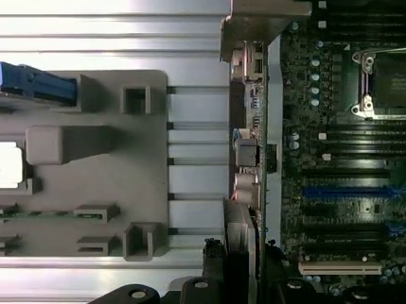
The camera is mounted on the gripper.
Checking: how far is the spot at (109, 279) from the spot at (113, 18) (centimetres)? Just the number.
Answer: 29.5
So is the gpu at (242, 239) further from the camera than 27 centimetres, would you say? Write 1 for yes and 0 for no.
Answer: 0
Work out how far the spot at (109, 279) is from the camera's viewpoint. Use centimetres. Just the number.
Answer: 43.4
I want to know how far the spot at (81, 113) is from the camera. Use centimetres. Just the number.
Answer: 41.5
